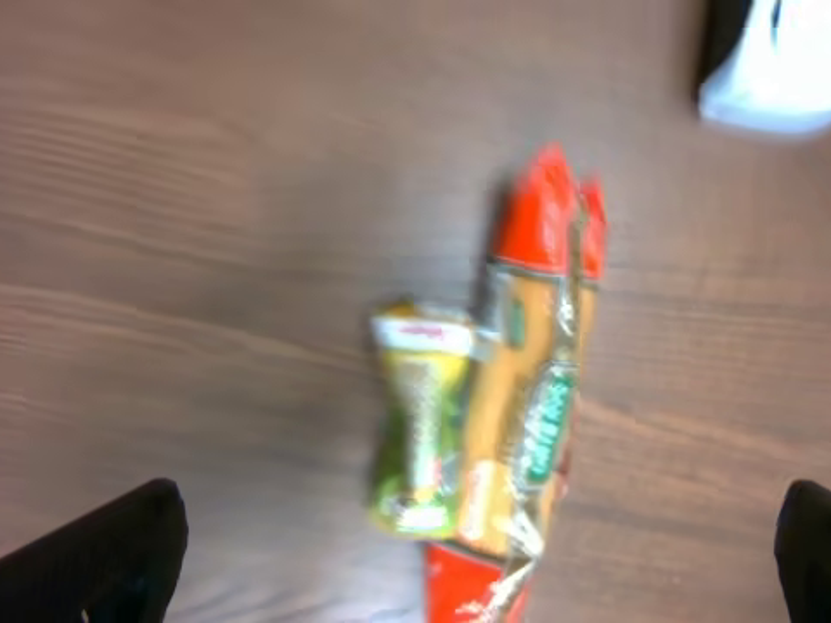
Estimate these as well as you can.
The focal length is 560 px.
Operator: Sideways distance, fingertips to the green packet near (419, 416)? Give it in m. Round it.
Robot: Left 0.03 meters.
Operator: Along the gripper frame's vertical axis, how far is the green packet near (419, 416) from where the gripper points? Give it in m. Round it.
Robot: Down 0.12 meters.
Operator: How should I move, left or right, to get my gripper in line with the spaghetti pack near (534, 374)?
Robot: Right.
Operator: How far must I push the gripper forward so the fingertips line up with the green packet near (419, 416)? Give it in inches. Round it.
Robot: 8 inches.
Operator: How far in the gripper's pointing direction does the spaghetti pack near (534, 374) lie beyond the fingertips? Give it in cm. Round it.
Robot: 21 centimeters.
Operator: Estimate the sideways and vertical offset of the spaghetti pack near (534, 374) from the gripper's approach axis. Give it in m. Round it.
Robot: Right 0.04 meters / down 0.11 meters.
